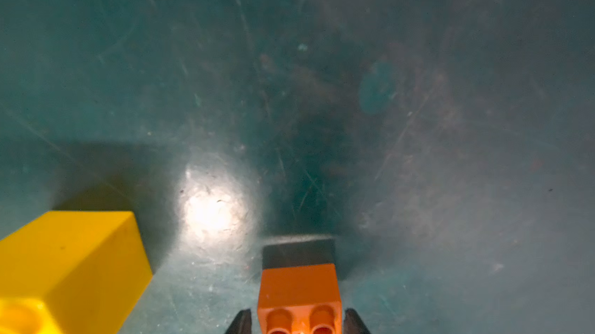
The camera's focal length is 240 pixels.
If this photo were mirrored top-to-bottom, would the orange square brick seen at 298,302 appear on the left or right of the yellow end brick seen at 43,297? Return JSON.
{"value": "right"}
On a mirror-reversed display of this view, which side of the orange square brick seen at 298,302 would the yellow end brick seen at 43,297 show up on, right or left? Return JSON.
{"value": "right"}
